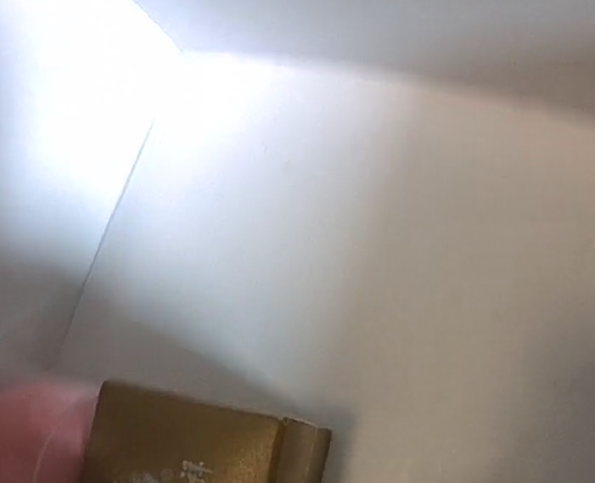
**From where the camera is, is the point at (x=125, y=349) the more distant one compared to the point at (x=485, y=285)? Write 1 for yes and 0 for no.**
1

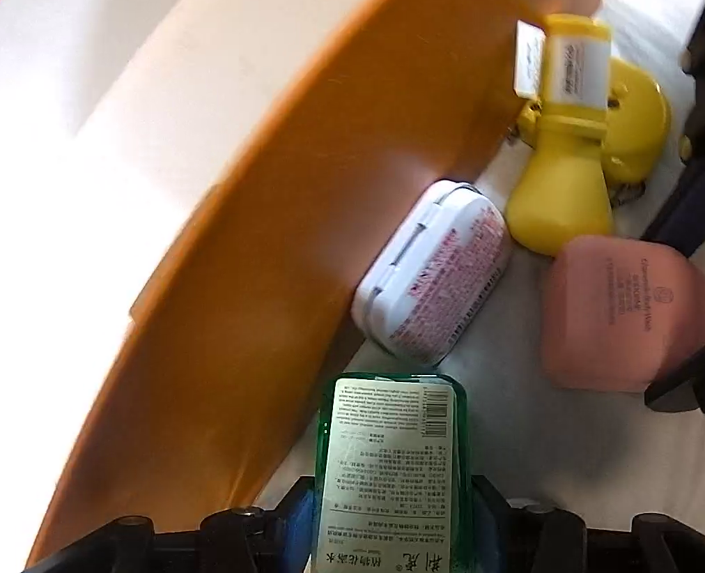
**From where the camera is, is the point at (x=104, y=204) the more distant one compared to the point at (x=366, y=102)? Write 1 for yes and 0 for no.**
1

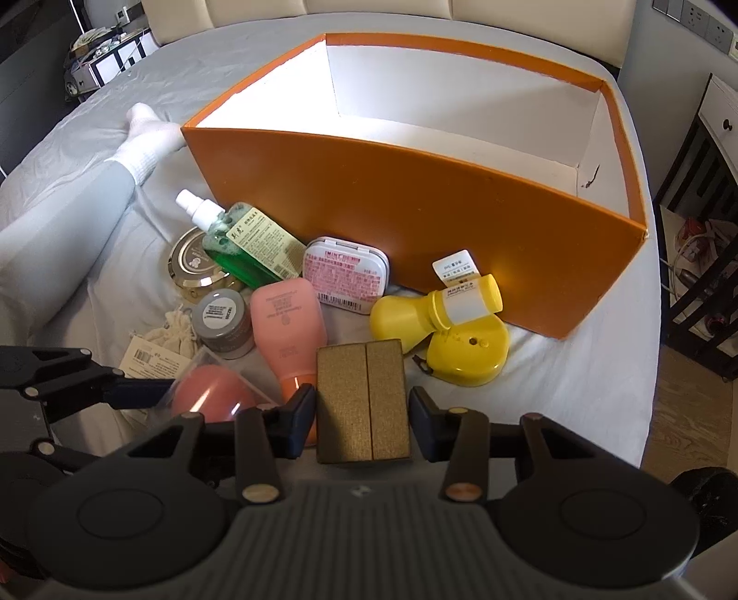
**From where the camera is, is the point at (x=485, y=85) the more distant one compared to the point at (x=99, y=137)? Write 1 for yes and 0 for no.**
0

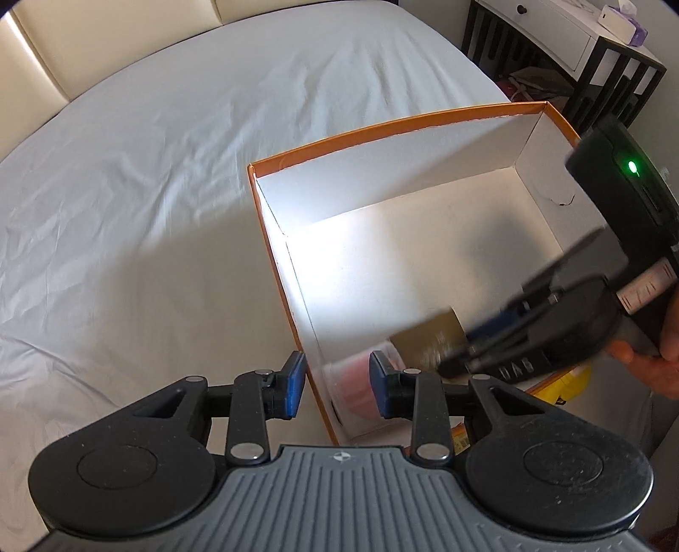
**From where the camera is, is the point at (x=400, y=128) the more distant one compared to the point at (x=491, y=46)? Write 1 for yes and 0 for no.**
0

